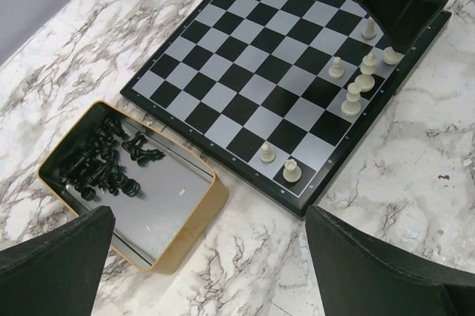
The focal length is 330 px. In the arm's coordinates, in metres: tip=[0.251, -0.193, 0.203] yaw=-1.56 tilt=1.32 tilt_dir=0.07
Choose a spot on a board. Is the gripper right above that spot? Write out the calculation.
Board: at (235, 84)
Spot straight below the gripper: (264, 272)
Offset right in the image ≈ -0.017 m
Offset up in the image ≈ 0.210 m
Image right, in the arm's axes = (cos(yaw), sin(yaw)) = (cos(-1.56), sin(-1.56)) = (0.011, -1.000)
Image up, in the arm's axes = (-sin(yaw), cos(yaw)) = (1.000, 0.011)
Move = offset right × image right + offset up × image up = -0.017 × (0.011, -1.000) + 0.210 × (1.000, 0.011) = (0.210, 0.019) m
New position = tip + move = (0.251, -0.193) + (0.210, 0.019) = (0.461, -0.174) m
Length of the move = √(0.210² + 0.019²) = 0.211 m
Lined up (within 0.02 m)? 0.211 ≥ 0.02, so no
